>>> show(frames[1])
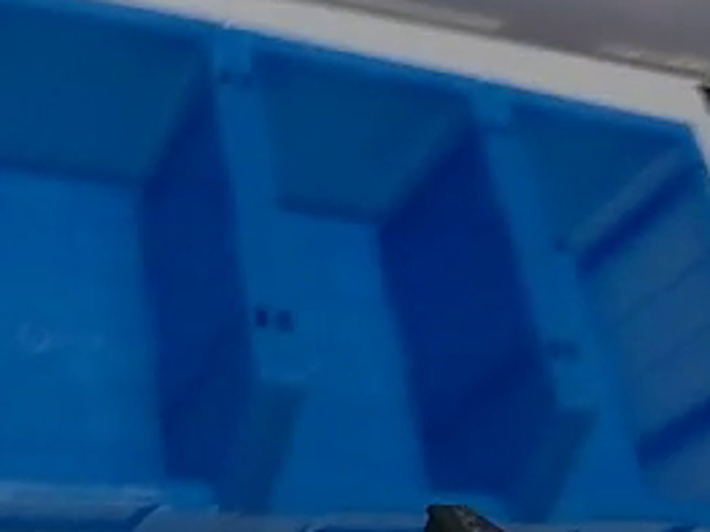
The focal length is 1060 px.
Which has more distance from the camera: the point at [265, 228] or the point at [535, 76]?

the point at [535, 76]

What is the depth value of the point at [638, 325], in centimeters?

68.7cm

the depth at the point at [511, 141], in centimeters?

59.4cm

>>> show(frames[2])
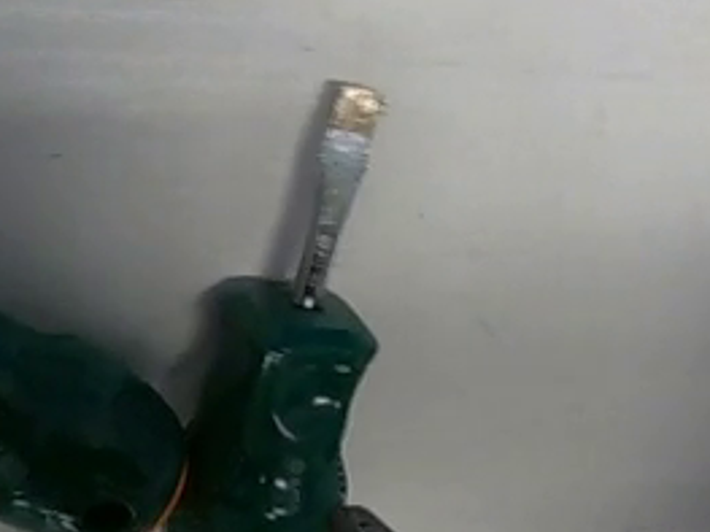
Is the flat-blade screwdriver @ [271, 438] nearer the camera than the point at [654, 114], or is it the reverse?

the flat-blade screwdriver @ [271, 438]

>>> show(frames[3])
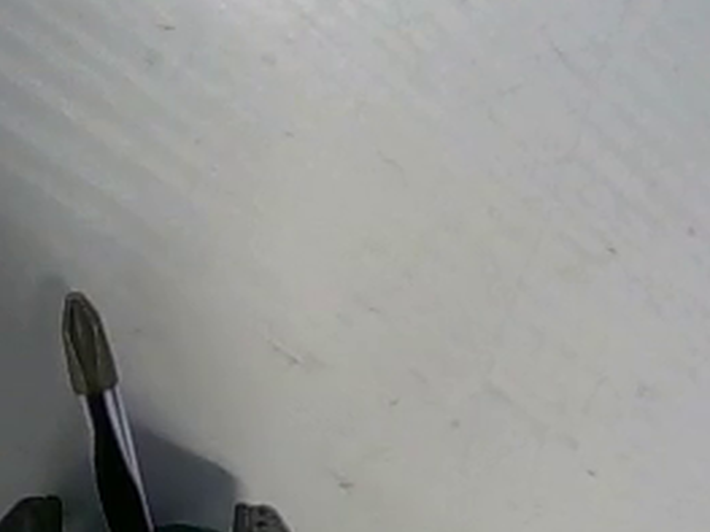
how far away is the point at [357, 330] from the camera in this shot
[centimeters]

14.9cm

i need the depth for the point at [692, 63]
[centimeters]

15.1cm

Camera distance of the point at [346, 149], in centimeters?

13.9cm

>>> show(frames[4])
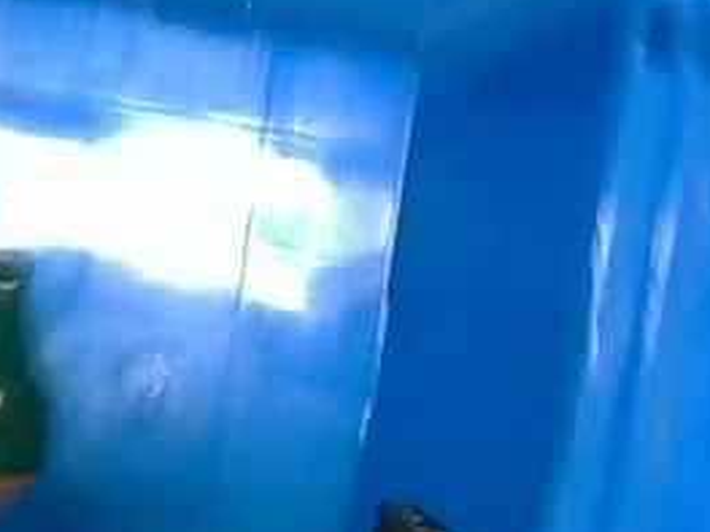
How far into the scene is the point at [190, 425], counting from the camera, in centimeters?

29.0cm

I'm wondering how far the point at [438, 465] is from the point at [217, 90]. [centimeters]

11.8cm

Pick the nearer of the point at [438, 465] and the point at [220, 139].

the point at [438, 465]

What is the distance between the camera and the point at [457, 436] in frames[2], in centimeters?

23.6cm

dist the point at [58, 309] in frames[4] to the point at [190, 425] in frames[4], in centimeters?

4.9cm

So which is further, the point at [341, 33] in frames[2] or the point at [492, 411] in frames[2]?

the point at [492, 411] in frames[2]

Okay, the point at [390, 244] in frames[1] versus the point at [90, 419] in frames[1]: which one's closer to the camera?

the point at [90, 419] in frames[1]

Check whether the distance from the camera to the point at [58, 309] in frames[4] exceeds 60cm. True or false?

false

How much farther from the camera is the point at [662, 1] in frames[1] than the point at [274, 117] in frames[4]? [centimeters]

61.2cm

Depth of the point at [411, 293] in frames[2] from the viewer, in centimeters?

20.9cm

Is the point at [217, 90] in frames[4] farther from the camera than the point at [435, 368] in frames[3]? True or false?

true

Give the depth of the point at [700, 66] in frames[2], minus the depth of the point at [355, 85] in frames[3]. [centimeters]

7.1cm

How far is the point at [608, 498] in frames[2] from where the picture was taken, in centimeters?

27.0cm

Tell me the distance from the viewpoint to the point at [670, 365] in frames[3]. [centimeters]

16.9cm

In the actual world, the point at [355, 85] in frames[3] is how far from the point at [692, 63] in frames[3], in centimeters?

4.6cm

